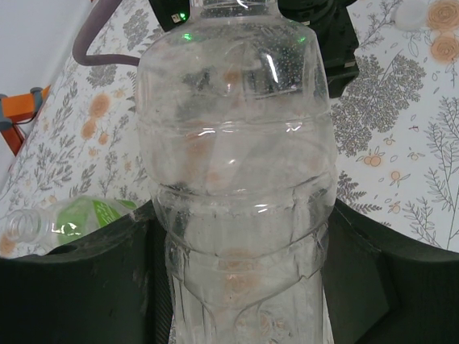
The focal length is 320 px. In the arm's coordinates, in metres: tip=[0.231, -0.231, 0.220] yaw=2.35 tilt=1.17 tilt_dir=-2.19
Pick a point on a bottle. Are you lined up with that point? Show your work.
Bottle: at (237, 142)
Spot straight below the gripper: (248, 191)
Gap right in the picture ≈ 0.028 m (measured parallel to the ground, though from here the point appears left of the landing spot)
Gap up in the picture ≈ -0.001 m
Picture right, in the arm's axes = (cos(yaw), sin(yaw)) = (cos(2.35), sin(2.35)) = (-0.703, 0.711)
Picture up, in the arm's axes = (-sin(yaw), cos(yaw)) = (-0.711, -0.703)
Move = gap right × picture right + gap up × picture up = 0.028 × (-0.703, 0.711) + (-0.001) × (-0.711, -0.703) = (-0.019, 0.021) m
New position = tip + move = (0.231, -0.231) + (-0.019, 0.021) = (0.212, -0.210) m
Distance to move = √((-0.019)² + 0.021²) = 0.028 m
Lined up (within 0.02 m)? 0.028 ≥ 0.02, so no
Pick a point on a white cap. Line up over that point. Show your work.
White cap: at (409, 17)
Spot straight below the gripper: (248, 191)
Gap right in the picture ≈ 0.110 m
Gap up in the picture ≈ 0.221 m
Picture right, in the arm's axes = (cos(yaw), sin(yaw)) = (cos(2.35), sin(2.35)) = (-0.703, 0.711)
Picture up, in the arm's axes = (-sin(yaw), cos(yaw)) = (-0.711, -0.703)
Move = gap right × picture right + gap up × picture up = 0.110 × (-0.703, 0.711) + 0.221 × (-0.711, -0.703) = (-0.234, -0.077) m
New position = tip + move = (0.231, -0.231) + (-0.234, -0.077) = (-0.003, -0.308) m
Distance to move = √((-0.234)² + (-0.077)²) = 0.246 m
Lined up before moving (within 0.02 m)? 0.246 ≥ 0.02, so no
